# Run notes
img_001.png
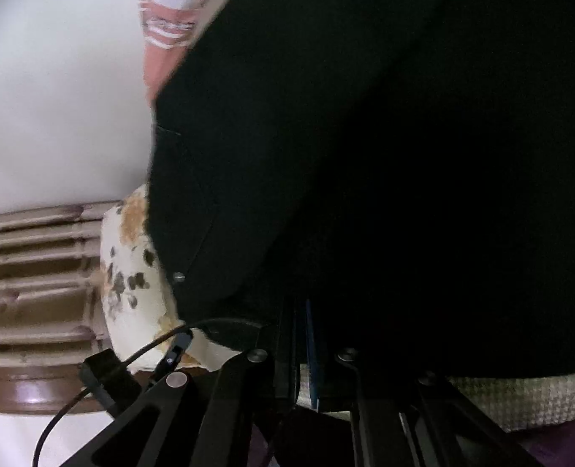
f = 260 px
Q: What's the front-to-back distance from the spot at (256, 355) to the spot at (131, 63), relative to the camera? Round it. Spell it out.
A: thirty-seven centimetres
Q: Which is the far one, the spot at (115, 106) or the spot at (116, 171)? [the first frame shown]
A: the spot at (116, 171)
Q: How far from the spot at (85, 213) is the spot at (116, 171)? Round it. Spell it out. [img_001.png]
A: thirty-three centimetres
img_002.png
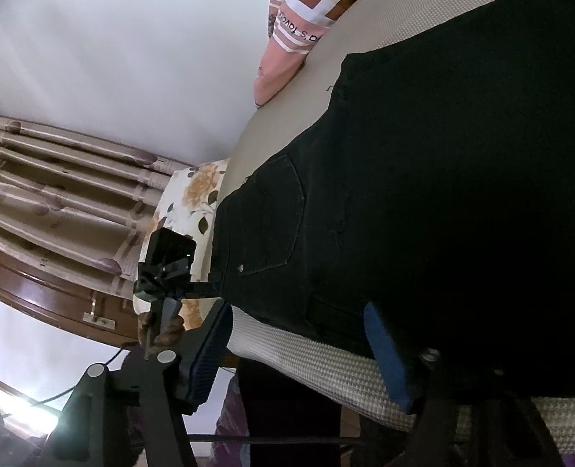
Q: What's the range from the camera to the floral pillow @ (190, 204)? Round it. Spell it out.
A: eighty-five centimetres
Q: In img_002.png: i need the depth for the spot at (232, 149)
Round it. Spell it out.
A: one hundred ten centimetres
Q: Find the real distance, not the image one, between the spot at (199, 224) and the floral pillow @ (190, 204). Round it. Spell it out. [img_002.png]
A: ten centimetres
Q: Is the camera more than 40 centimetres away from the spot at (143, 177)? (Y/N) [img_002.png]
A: Y
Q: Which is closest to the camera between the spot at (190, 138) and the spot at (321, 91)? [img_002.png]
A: the spot at (321, 91)
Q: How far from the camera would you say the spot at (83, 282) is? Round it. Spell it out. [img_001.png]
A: eighty-four centimetres
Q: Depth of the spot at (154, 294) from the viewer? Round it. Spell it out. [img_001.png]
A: sixty-four centimetres
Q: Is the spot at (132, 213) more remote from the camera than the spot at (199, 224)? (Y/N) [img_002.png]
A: Y
